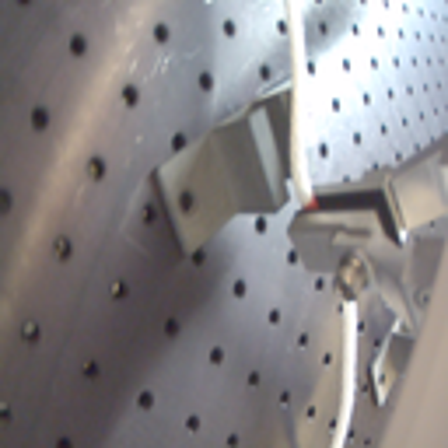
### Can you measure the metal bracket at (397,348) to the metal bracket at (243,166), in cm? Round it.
16 cm

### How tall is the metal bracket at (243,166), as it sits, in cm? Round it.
3 cm

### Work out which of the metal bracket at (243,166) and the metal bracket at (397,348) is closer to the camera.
the metal bracket at (243,166)

